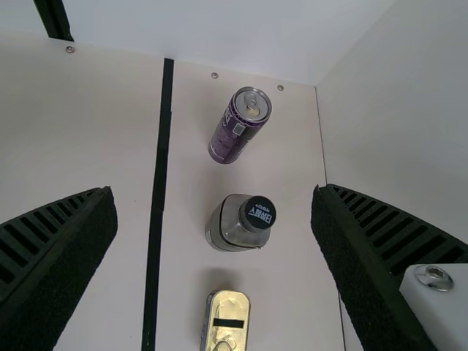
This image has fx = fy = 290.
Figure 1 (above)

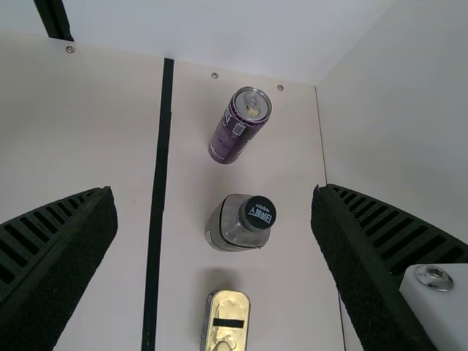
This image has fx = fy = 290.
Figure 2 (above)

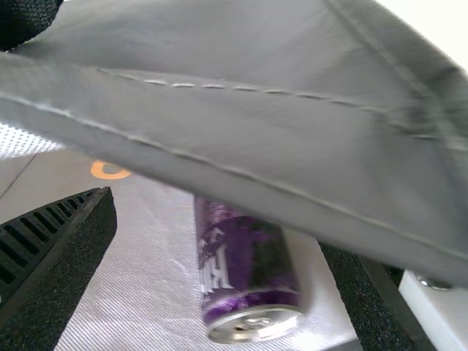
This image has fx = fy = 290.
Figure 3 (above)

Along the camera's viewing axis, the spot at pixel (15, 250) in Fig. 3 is 73mm out.
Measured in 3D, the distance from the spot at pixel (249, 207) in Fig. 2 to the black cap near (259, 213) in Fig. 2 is 13mm.
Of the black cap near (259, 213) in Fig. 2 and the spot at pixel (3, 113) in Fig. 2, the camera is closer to the black cap near (259, 213) in Fig. 2.
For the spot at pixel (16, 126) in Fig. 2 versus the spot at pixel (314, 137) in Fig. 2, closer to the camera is the spot at pixel (16, 126) in Fig. 2.
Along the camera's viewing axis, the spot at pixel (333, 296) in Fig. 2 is 489mm out.
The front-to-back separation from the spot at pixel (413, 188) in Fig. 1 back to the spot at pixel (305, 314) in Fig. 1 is 82mm.
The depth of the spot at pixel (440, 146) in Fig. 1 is 351mm.
